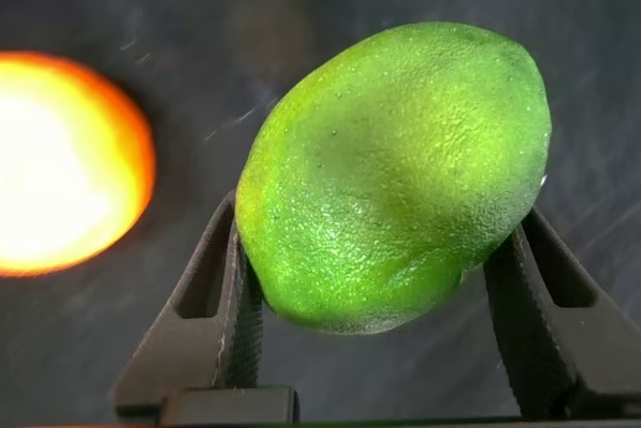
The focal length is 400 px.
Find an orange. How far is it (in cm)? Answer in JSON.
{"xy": [36, 161], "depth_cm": 12.2}
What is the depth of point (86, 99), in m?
0.134
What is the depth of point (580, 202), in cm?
26.0
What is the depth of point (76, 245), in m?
0.136
